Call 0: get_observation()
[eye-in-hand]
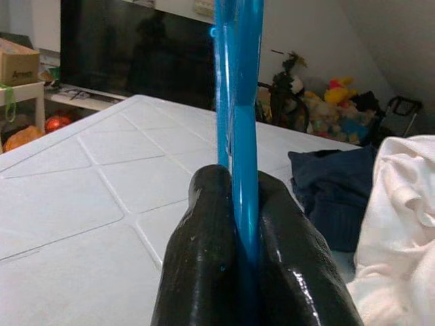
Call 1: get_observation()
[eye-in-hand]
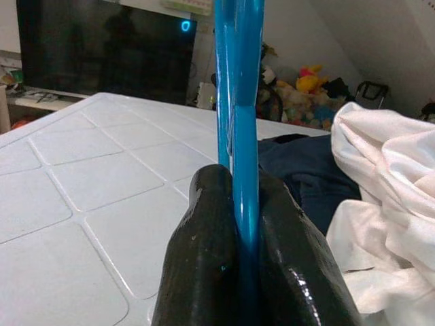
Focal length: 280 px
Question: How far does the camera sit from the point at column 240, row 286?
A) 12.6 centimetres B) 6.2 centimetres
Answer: B

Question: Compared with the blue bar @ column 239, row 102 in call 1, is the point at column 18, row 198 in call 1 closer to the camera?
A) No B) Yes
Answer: A

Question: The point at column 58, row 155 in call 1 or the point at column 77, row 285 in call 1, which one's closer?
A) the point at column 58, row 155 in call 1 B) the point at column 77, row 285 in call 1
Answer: B

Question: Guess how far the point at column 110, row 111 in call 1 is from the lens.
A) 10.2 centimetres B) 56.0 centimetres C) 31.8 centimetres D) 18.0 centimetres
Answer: B

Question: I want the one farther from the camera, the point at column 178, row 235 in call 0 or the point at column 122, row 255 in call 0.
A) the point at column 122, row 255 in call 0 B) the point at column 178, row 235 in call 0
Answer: A

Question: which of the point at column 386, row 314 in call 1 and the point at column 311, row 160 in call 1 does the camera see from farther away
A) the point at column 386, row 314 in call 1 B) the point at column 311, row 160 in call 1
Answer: B

